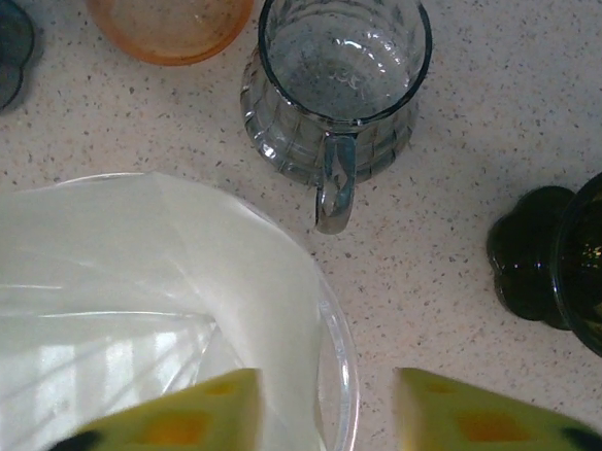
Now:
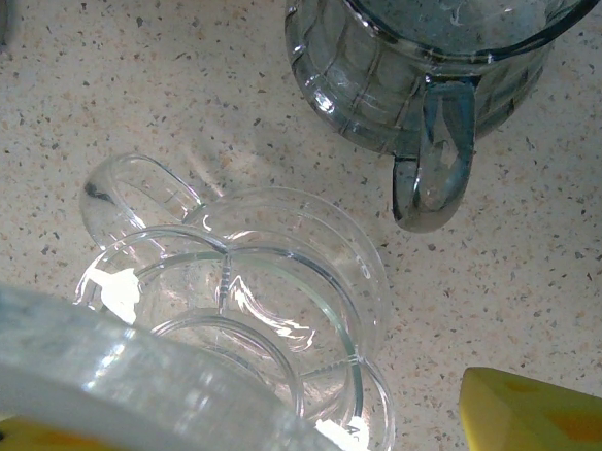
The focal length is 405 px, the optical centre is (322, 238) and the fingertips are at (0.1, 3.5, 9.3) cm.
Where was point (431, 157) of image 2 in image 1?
[330, 181]
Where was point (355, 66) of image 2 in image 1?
[286, 126]
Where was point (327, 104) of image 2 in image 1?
[270, 151]
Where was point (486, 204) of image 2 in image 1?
[385, 223]
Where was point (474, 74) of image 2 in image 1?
[354, 131]
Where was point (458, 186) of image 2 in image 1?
[347, 200]
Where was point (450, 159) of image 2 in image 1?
[342, 183]
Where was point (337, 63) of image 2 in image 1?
[275, 124]
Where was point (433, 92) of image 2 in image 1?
[330, 142]
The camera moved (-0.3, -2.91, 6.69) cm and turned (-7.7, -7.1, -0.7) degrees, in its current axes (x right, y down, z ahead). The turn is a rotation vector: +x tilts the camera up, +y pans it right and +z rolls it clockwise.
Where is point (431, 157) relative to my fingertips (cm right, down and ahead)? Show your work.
Match in image 1: (330, 181)
Lens distortion: small
Corrected for the turn = (330, 181) rotated by (7.7, 7.1, 0.7) degrees = (383, 124)
Disparity in x = 383 - 431 = -48 px
Pixels from centre = 383 - 322 = 61 px
Depth = (focal length * move right - pixels from centre * move ahead) / disparity = (405 * (-0.3) - 61 * 6.69) / (-48) = (-121.5 - 408.09) / (-48) = -529.59 / (-48) = 11.0 cm
Right of the camera = (x - centre x) * depth / focal length = (431 - 322) * 11.0 / 405 = 3.0 cm
Down from the camera = (y - centre y) * depth / focal length = (157 - 238) * 11.0 / 405 = -2.2 cm
Offset = (right, down, depth) - fingertips = (3.0, -2.2, 11.0) - (0.1, 3.5, 9.3) = (2.9, -5.7, 1.7) cm
Between the fingers? no
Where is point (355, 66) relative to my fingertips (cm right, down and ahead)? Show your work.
Match in image 1: (286, 126)
Lens distortion: small
Corrected for the turn = (286, 126) rotated by (7.7, 7.1, 0.7) degrees = (338, 65)
Disparity in x = 338 - 355 = -17 px
Pixels from centre = 338 - 322 = 16 px
Depth = (focal length * move right - pixels from centre * move ahead) / disparity = (405 * (-0.3) - 16 * 6.69) / (-17) = (-121.5 - 107.04) / (-17) = -228.54 / (-17) = 13.4 cm
Right of the camera = (x - centre x) * depth / focal length = (355 - 322) * 13.4 / 405 = 1.1 cm
Down from the camera = (y - centre y) * depth / focal length = (66 - 238) * 13.4 / 405 = -5.7 cm
Offset = (right, down, depth) - fingertips = (1.1, -5.7, 13.4) - (0.1, 3.5, 9.3) = (1.0, -9.2, 4.1) cm
Between the fingers? no
